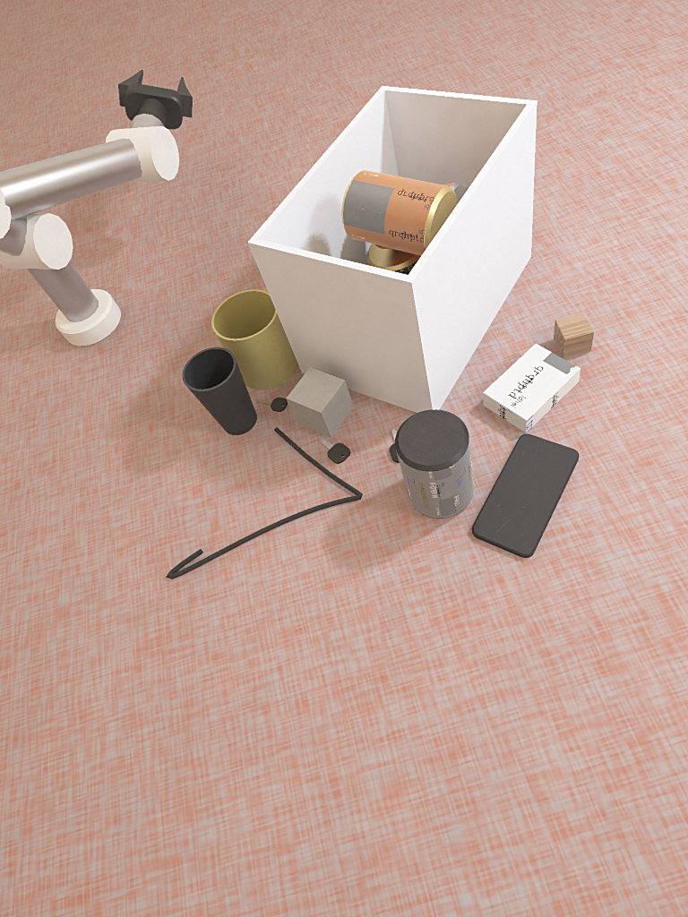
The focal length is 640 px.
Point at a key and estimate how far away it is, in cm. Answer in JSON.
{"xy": [336, 451], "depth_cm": 78.0}
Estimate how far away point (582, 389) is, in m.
0.755
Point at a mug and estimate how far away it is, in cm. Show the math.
Position in the image: (260, 350)
Endpoints: (234, 295), (272, 387)
Size in pixels = sqrt((272 - 234)**2 + (387 - 295)**2) = 100 px
Actual size ~ 13.0 cm
Distance from the camera = focal length * actual size / size in pixels = 640 * 13.0 / 100 = 83.2 cm
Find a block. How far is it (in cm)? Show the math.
Position in the image: (573, 335)
Endpoints: (569, 316), (578, 353)
Size in pixels = sqrt((578 - 569)**2 + (353 - 316)**2) = 38 px
Actual size ~ 4.7 cm
Distance from the camera = focal length * actual size / size in pixels = 640 * 4.7 / 38 = 79.2 cm
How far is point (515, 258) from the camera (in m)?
0.834
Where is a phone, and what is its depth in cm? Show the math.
Position in the image: (525, 495)
Endpoints: (497, 480), (554, 507)
Size in pixels = sqrt((554 - 497)**2 + (507 - 480)**2) = 63 px
Actual size ~ 6.7 cm
Distance from the camera = focal length * actual size / size in pixels = 640 * 6.7 / 63 = 68.1 cm
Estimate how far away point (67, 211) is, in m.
1.216
